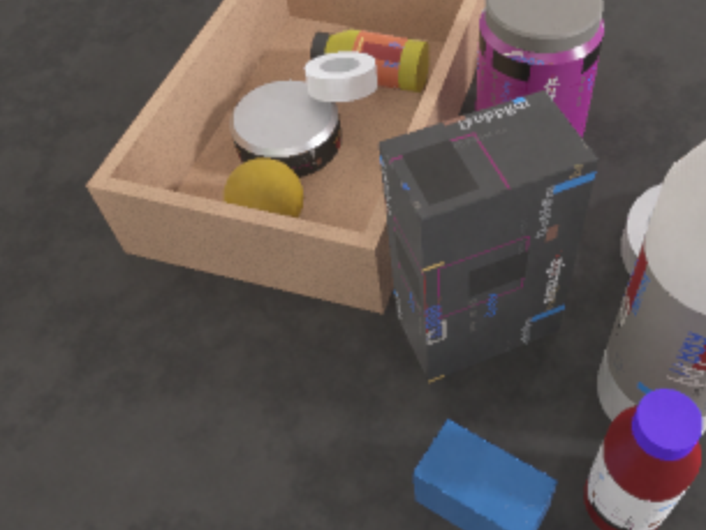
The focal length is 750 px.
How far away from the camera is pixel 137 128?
1.782 feet

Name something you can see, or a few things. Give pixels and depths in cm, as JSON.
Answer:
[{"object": "block", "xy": [482, 489], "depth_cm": 39.8}, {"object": "can", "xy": [285, 128], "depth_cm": 58.2}, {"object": "bottle", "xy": [387, 52], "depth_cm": 61.5}, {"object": "ball", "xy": [265, 188], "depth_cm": 52.5}]

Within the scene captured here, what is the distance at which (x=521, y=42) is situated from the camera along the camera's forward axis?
0.476m

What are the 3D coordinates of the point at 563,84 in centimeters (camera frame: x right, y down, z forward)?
(14.4, -12.4, 49.5)

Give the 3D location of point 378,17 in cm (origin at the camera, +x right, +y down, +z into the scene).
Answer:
(2.4, -22.8, 68.2)

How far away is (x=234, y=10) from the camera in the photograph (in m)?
0.621

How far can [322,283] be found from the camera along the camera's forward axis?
1.692ft

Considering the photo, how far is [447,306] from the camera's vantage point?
1.377 feet

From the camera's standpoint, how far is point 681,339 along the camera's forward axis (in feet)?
1.148

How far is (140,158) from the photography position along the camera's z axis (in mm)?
546

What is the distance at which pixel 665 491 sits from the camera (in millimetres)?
351
